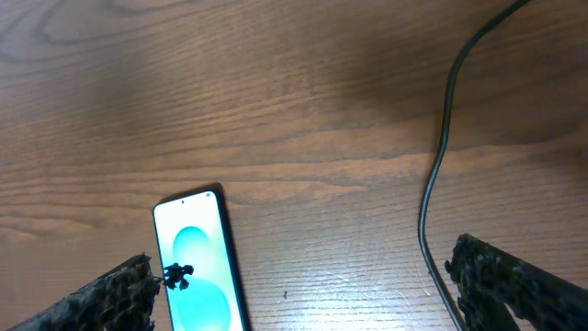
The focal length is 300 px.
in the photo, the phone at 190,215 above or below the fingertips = above
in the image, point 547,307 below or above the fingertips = below
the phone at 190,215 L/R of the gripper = left
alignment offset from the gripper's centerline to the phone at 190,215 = left by 9.2 centimetres, then down by 8.4 centimetres
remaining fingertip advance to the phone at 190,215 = 15.4 centimetres
